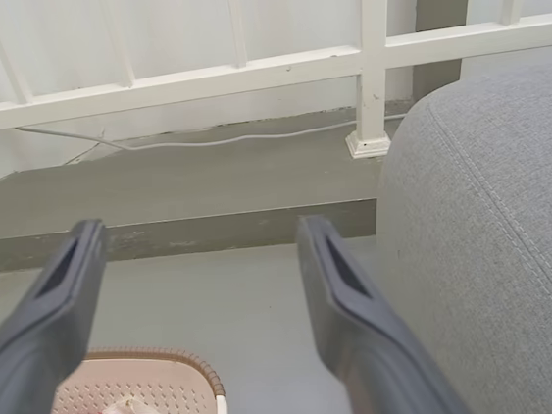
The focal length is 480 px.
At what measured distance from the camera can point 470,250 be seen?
1.155ft

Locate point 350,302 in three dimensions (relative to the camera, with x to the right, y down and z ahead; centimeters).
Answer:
(1.3, 1.6, 8.7)

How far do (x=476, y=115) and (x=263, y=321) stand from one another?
1.287 ft

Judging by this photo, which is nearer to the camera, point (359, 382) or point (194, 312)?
point (359, 382)

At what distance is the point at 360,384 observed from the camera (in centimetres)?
8.1

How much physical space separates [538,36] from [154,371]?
0.728m

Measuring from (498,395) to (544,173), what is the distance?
0.146m

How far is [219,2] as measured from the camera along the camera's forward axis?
937 mm

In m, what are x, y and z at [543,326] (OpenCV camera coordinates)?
(0.140, 0.063, 0.283)

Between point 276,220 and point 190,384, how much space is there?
13.93 inches

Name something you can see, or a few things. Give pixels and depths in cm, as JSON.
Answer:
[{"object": "basket", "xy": [164, 388], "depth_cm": 50.0}]

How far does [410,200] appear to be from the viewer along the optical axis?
0.448 m

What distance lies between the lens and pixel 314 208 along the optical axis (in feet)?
2.536

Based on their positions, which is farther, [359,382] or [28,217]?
[28,217]

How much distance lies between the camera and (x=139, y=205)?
2.699ft

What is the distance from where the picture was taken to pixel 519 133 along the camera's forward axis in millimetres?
383

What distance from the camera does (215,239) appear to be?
799 mm

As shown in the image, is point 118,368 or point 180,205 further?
point 180,205
